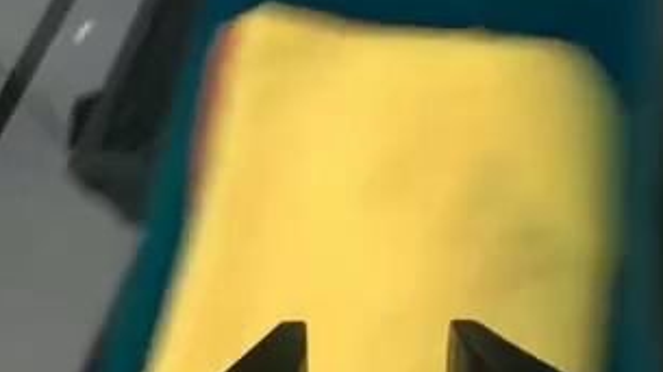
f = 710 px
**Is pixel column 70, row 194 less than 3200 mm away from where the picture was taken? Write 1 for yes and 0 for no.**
1

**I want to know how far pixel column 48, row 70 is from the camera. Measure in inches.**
66.0 in.

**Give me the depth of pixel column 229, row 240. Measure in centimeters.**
28.2 cm.

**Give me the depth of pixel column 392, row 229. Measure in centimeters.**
27.6 cm.

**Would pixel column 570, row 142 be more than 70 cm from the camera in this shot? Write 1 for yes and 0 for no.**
0

